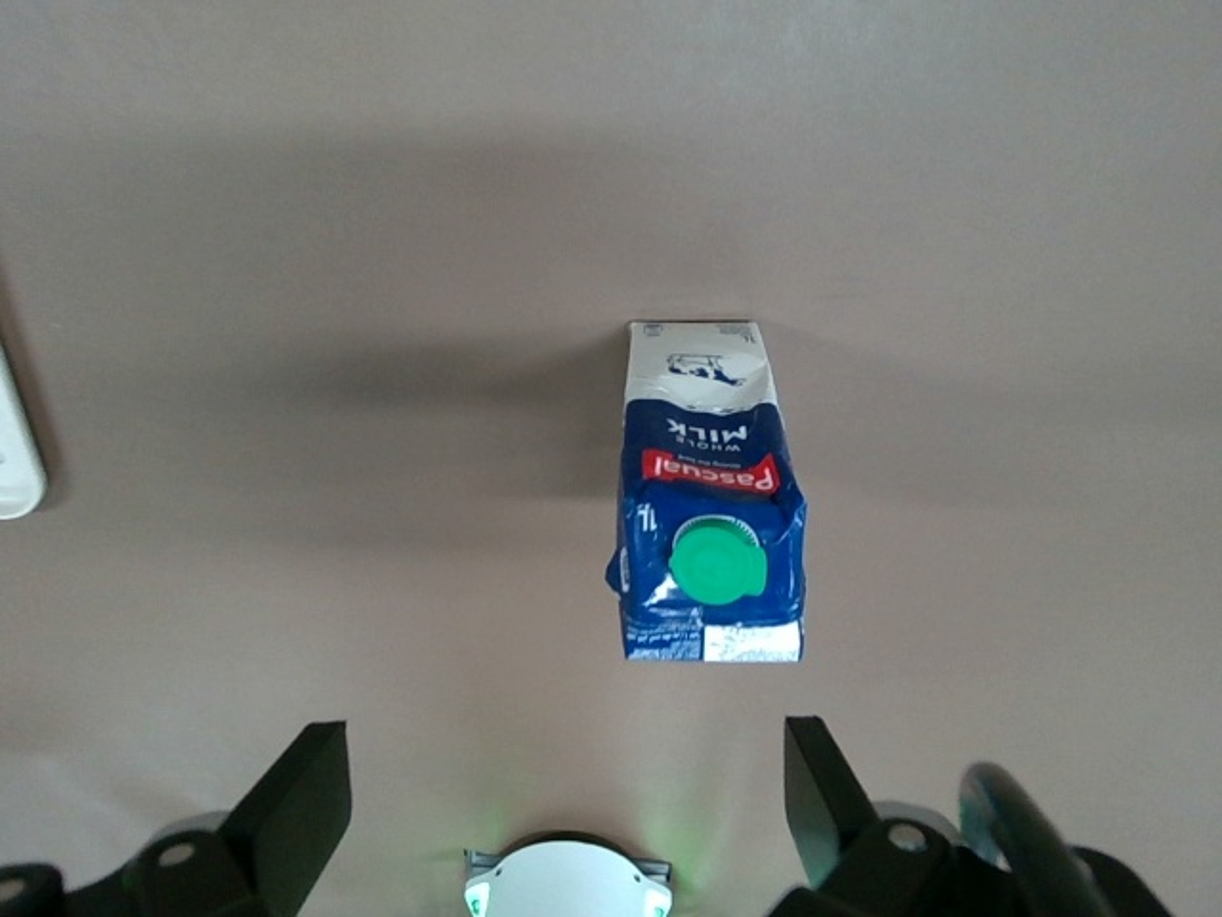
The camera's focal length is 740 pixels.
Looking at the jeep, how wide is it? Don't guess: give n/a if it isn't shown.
n/a
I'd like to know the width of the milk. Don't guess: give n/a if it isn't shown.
The estimated width of the milk is 0.07 metres.
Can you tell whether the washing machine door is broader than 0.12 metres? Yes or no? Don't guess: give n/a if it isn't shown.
n/a
